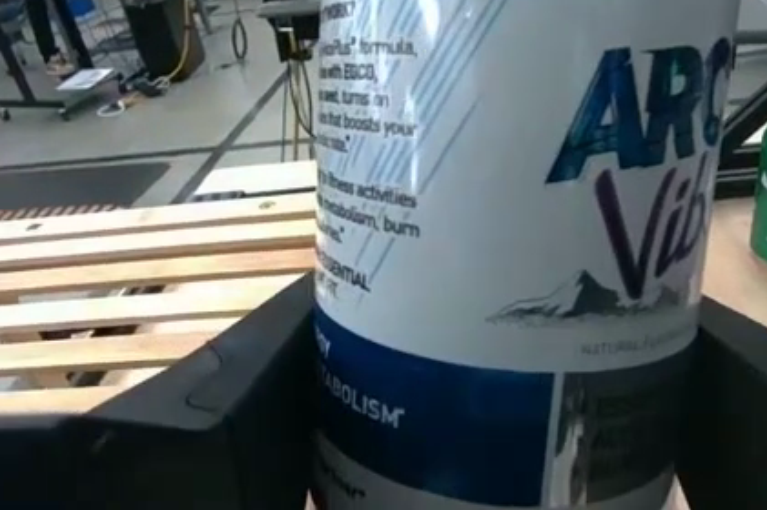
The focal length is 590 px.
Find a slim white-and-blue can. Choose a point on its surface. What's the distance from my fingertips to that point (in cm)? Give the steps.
Where the fingertips would meet: pixel (486, 296), depth ~ 11.0 cm
Slim white-and-blue can: pixel (518, 172), depth ~ 6.3 cm
Ahead = object depth - fingertip depth = 6.3 - 11.0 = -4.7 cm
Right of the fingertips ~ -0.1 cm
Down from the fingertips ~ -2.1 cm
Distance = sqrt(ahead**2 + right**2 + down**2) = sqrt((-4.7)**2 + (-0.1)**2 + (-2.1)**2) = 5.1 cm
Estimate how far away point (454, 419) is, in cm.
6.8
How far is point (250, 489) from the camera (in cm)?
6.5
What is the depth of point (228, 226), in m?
0.314
